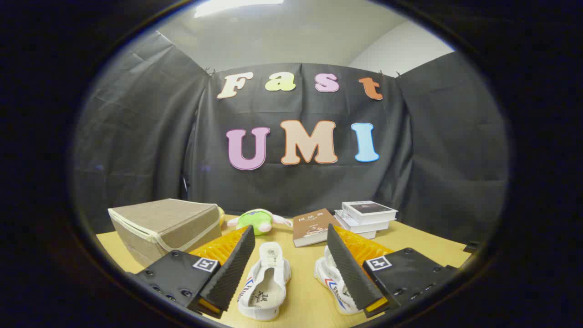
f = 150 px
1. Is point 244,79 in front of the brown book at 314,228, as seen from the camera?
No.
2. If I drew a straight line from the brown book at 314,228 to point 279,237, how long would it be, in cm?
14.4cm.
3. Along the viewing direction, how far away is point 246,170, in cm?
94.8cm.
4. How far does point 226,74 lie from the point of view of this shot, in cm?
99.2cm.
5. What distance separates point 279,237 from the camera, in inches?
20.4in.
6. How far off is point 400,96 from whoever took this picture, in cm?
94.0cm.
